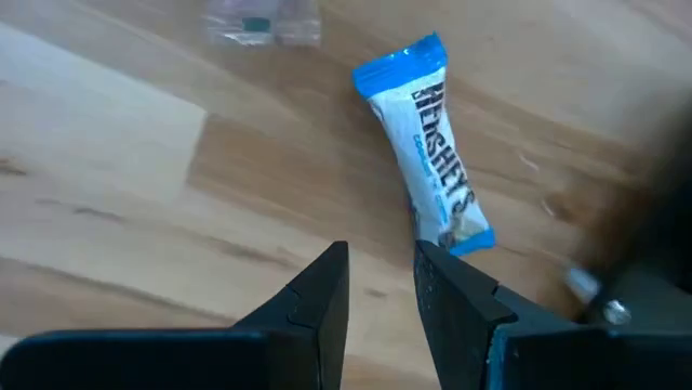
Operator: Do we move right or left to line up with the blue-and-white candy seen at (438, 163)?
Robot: Pretty sure it's right.
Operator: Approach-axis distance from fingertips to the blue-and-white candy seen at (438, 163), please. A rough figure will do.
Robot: Roughly 3 cm.
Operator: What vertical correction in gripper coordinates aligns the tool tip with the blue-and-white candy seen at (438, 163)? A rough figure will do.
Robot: Shift 2 cm up.
